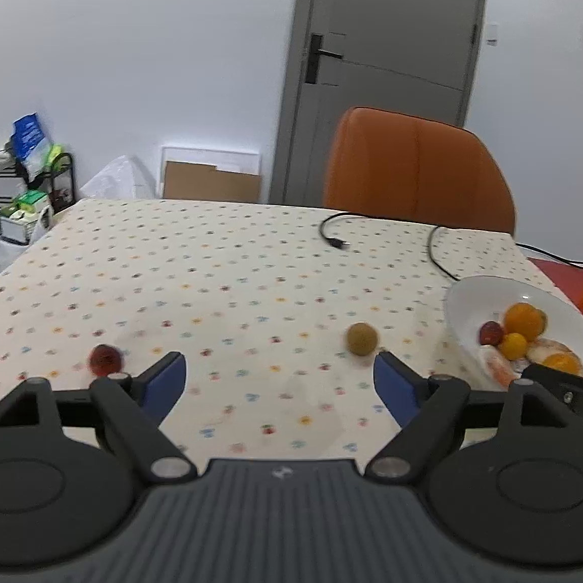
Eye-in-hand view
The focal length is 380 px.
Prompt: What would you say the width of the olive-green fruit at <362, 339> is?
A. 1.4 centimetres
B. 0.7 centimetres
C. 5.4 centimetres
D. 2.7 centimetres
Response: D

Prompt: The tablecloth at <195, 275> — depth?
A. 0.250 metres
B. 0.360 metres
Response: B

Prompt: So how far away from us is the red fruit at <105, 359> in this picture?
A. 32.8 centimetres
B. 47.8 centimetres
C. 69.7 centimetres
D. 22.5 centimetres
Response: D

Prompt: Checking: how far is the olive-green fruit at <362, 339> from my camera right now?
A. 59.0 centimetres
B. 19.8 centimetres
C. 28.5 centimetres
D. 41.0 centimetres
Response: C

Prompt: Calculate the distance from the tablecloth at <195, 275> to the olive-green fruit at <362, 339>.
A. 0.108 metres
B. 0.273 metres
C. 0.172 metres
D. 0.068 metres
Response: C

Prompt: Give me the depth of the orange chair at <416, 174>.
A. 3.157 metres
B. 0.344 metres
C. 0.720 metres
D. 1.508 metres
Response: C

